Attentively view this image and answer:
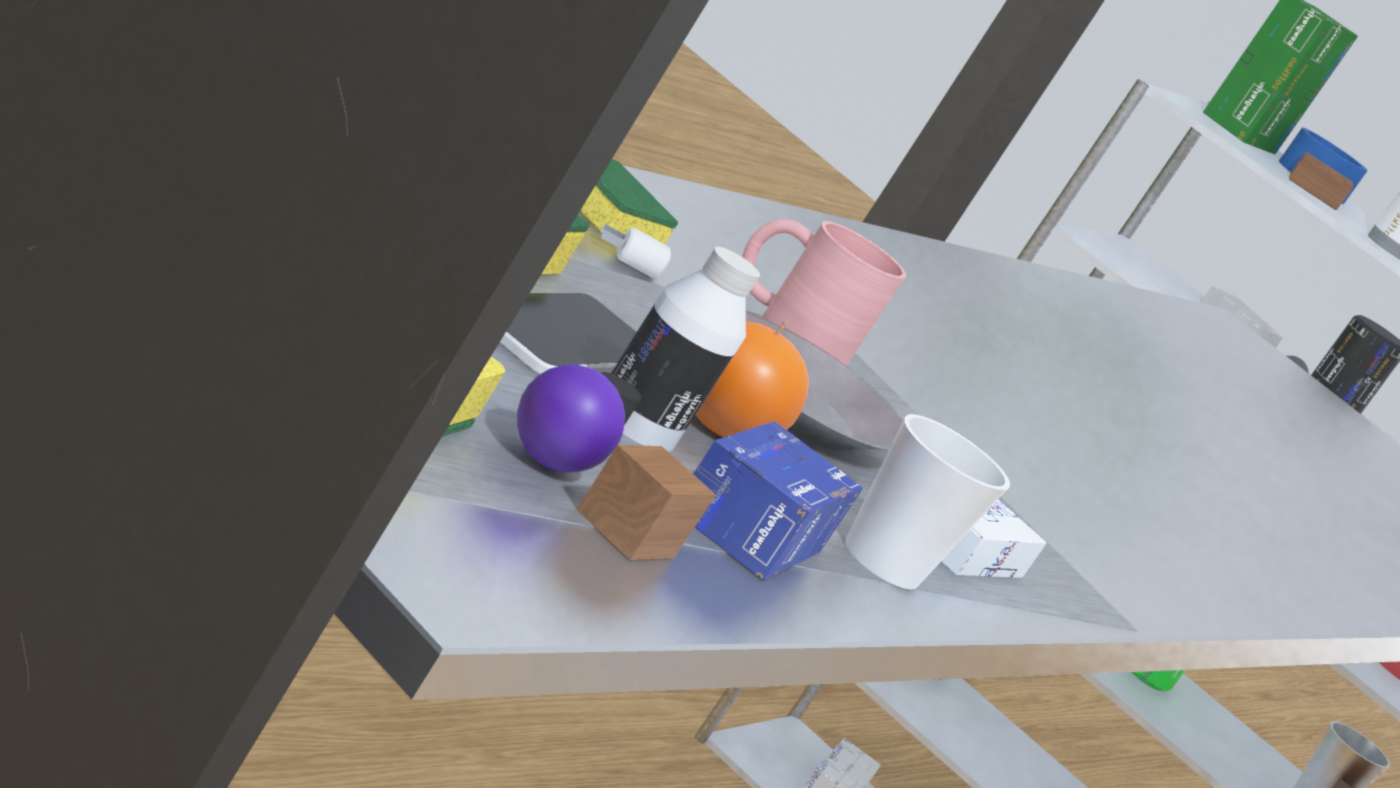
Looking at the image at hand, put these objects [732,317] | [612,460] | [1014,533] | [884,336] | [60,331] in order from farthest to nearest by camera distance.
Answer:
[884,336], [1014,533], [732,317], [612,460], [60,331]

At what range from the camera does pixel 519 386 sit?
1.464m

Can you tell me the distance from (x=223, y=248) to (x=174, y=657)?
0.166 metres

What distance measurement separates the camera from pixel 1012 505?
1.804 meters

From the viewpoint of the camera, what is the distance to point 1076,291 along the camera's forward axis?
256.3 cm

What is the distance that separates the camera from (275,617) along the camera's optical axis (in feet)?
3.375

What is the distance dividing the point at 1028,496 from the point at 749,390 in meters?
0.370

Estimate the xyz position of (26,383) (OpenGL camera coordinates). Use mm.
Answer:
(-287, 4, -1121)

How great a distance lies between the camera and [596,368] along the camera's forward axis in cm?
154.3

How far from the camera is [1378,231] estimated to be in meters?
2.993

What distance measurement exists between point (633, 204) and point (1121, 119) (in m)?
1.398

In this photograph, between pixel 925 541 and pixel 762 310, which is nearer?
pixel 925 541

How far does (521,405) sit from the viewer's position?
1366 millimetres

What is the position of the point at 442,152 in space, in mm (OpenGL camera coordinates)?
(-98, 92, -996)

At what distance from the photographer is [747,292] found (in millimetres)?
1482

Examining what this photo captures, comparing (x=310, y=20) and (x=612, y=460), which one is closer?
(x=310, y=20)

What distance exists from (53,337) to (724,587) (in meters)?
0.409

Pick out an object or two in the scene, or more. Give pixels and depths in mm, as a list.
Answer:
- mug (828, 285): 1777 mm
- ball (570, 418): 1349 mm
